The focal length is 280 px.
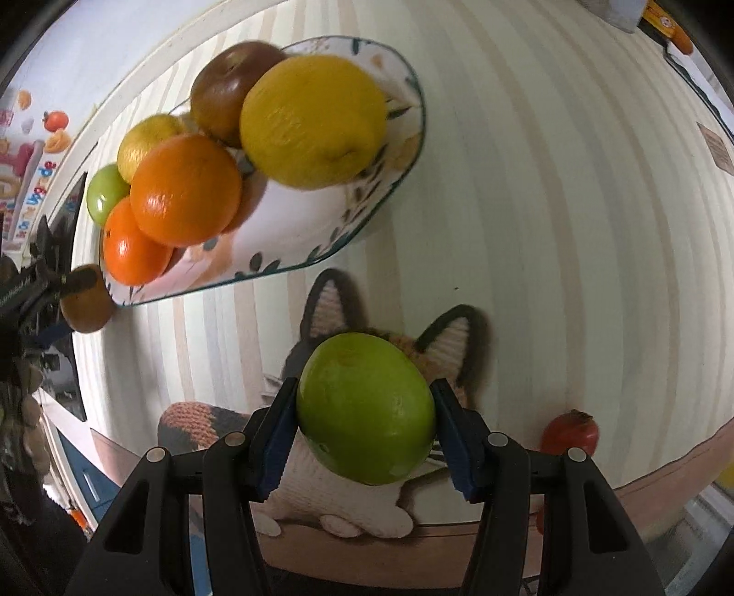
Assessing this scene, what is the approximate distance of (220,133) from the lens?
4.31 inches

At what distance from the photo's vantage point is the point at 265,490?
0.062 meters

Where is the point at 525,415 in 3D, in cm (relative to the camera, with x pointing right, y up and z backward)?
(8.0, -5.2, -11.8)

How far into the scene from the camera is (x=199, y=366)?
16.6 centimetres

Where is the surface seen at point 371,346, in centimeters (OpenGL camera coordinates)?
(0.2, -1.2, -9.3)

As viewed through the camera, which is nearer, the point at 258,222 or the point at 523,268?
the point at 523,268

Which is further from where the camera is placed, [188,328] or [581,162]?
[188,328]

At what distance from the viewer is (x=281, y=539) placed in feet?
0.506

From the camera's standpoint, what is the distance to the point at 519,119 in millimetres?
114

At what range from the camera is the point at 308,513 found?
148mm

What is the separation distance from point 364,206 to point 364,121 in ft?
0.123

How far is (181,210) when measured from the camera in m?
0.104

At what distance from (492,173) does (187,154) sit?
0.490 feet

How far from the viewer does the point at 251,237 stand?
0.465ft

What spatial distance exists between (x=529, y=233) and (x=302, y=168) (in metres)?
0.106

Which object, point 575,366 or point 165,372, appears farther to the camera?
point 165,372

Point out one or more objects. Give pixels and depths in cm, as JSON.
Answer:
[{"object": "knitted cat mat", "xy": [320, 494], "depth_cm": 14.5}, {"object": "floral plate", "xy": [367, 201], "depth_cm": 11.3}, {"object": "brown apple", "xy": [229, 87], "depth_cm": 9.0}, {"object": "striped table", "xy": [573, 229], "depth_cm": 11.1}, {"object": "red fruit", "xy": [569, 433], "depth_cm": 9.4}, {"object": "green apple", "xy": [367, 407], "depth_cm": 8.1}]

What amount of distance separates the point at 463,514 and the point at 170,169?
0.773 feet
